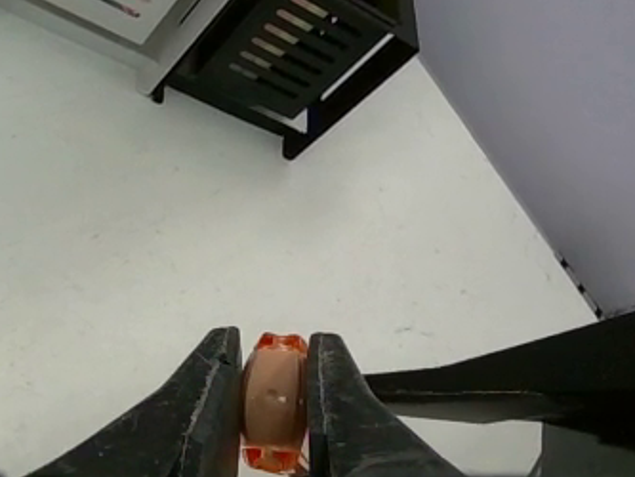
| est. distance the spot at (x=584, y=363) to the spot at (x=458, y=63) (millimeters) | 602 |
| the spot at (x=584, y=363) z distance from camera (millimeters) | 173 |
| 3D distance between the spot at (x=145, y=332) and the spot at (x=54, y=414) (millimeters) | 68 |
